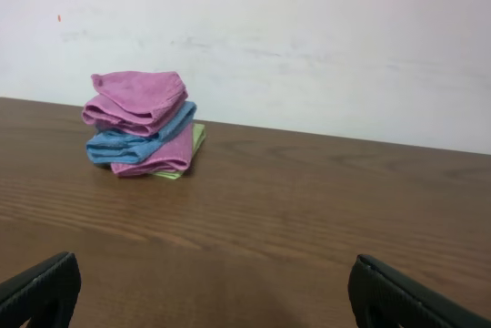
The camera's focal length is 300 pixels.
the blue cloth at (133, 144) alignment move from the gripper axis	10.6 centimetres left, then 7.8 centimetres down
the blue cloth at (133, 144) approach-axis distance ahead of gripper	29.6 centimetres
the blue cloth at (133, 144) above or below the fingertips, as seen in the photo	above
